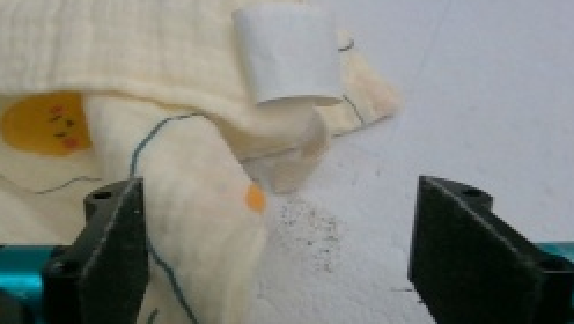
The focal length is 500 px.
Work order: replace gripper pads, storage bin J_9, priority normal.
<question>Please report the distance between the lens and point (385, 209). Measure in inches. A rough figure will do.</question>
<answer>7</answer>
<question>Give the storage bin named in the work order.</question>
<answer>Bin J_9</answer>
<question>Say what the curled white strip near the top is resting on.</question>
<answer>The cream cloth</answer>
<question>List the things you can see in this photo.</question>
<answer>A patterned cream cloth, a curled white strip like paper or tape, and two dark gripper jaws are visible over a pale surface.</answer>
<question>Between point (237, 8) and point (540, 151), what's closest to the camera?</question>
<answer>point (237, 8)</answer>
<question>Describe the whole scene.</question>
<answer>A crumpled cream cloth with orange shapes and dark wavy lines covers the left side of a pale surface, with a curled white strip lying on it near the top. Some dark specks mark the surface beside the cloth. Two black gripper jaws with teal parts reach in from the lower left and right.</answer>
